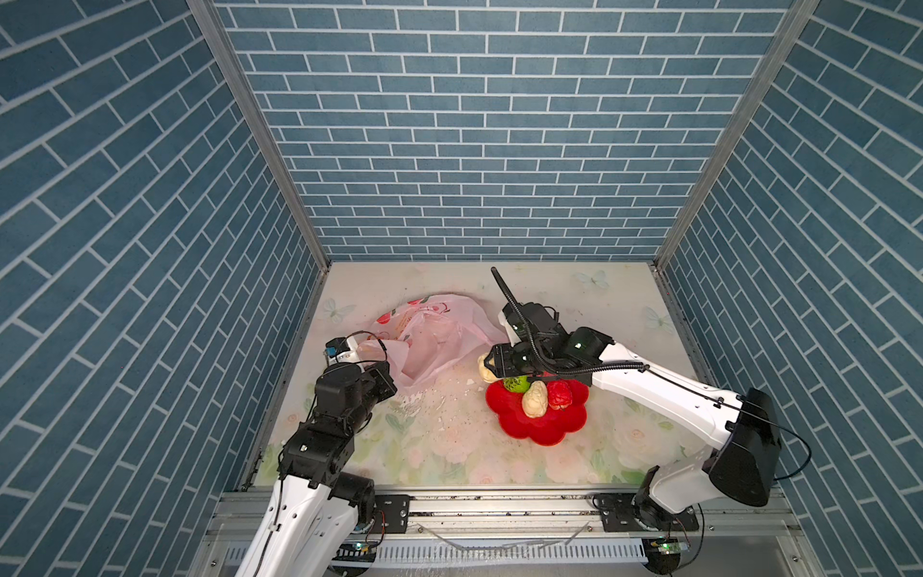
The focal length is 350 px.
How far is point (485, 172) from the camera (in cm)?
100.1
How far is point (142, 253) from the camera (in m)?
0.591
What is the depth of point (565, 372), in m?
0.539
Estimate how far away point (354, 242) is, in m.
1.212
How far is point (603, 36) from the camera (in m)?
0.759
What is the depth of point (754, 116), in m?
0.862
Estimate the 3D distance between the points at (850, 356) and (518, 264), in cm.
82.6
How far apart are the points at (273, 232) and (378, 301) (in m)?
0.348
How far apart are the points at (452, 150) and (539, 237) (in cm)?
41.6
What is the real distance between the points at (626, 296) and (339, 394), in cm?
94.8
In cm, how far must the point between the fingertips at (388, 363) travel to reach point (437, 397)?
22.0
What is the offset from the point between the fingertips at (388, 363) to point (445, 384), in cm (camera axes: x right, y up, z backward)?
10.5, -9.2, -18.7
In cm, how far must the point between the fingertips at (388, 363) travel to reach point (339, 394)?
23.4
